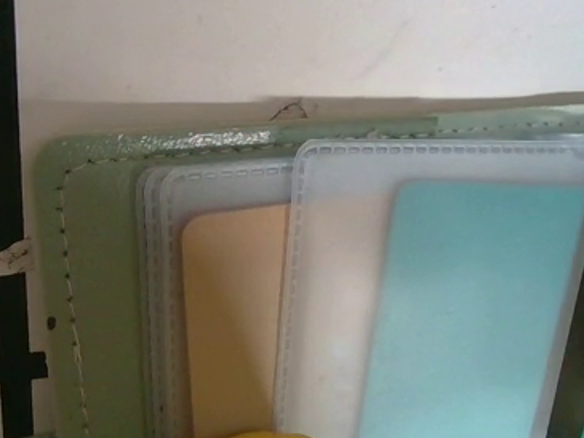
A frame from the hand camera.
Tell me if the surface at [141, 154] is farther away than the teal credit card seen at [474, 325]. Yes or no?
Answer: No
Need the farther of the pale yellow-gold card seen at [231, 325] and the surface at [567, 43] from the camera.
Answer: The surface at [567, 43]
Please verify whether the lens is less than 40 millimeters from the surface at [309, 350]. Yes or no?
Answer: No
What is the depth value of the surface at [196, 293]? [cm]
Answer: ~8.2 centimeters
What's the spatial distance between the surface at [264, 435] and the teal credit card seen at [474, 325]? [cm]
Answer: ~3.9 centimeters
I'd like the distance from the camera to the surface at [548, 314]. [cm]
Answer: ~10.8 centimeters
